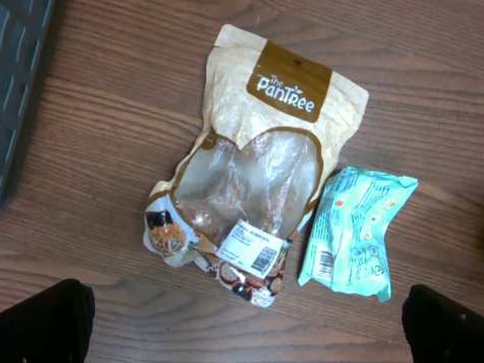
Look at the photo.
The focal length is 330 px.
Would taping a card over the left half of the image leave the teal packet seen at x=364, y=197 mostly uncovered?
yes
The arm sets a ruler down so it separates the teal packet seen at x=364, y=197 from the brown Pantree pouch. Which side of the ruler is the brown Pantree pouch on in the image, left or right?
left
